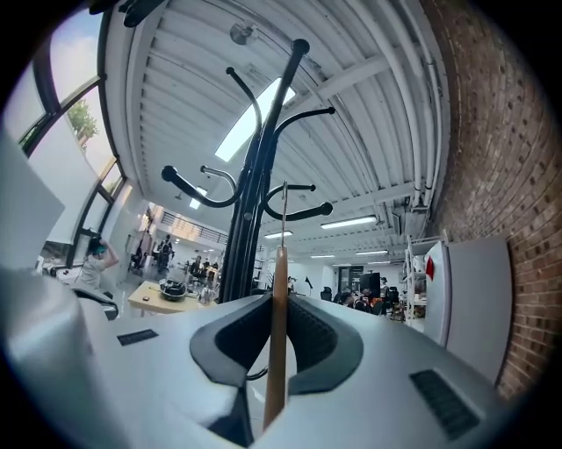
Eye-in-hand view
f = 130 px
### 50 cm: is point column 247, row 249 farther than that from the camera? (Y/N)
N

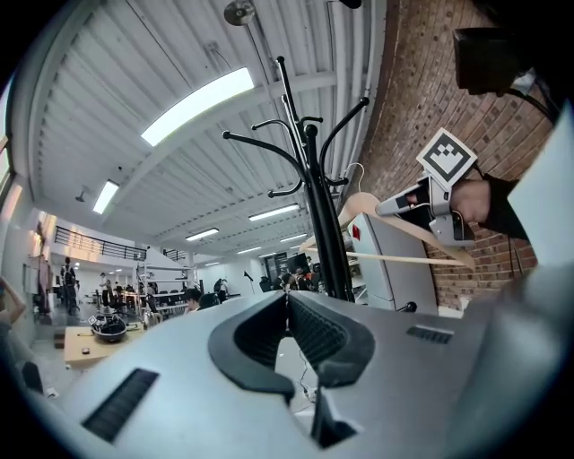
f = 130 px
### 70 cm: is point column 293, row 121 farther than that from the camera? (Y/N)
N

